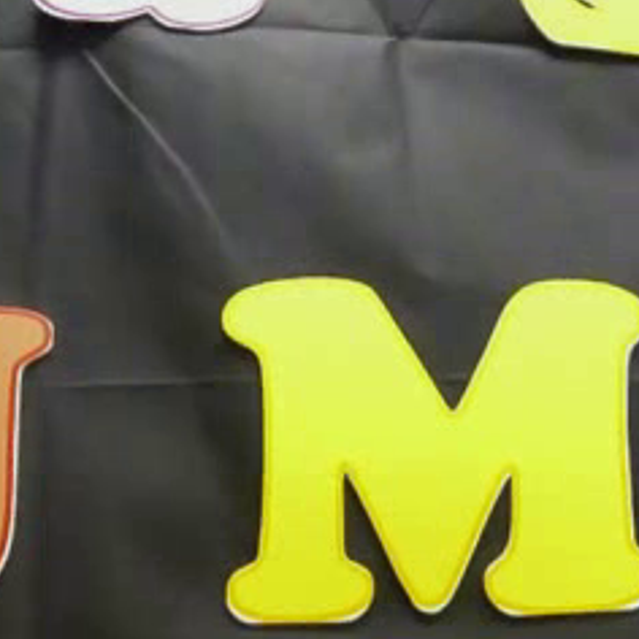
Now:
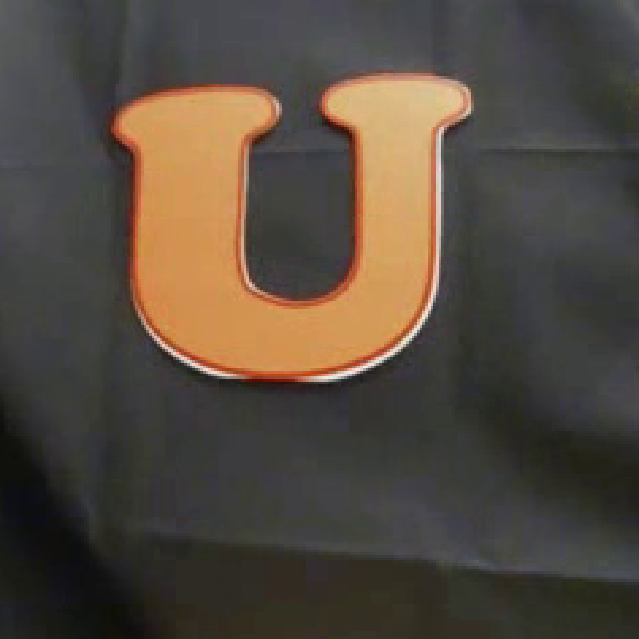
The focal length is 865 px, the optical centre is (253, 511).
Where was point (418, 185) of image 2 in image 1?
out of view
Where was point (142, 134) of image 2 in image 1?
out of view
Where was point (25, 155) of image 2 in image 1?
out of view
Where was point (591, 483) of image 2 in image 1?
out of view
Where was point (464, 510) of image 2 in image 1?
out of view
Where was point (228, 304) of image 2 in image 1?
out of view
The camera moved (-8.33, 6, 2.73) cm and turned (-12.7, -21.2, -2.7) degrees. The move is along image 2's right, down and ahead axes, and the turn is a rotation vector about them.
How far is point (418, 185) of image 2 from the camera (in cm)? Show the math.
Same point in image 1: out of view, so can't triangulate
Depth by eye ≈ 64.3 cm
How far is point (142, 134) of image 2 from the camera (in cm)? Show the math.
Same point in image 1: out of view, so can't triangulate
Depth by eye ≈ 71.5 cm
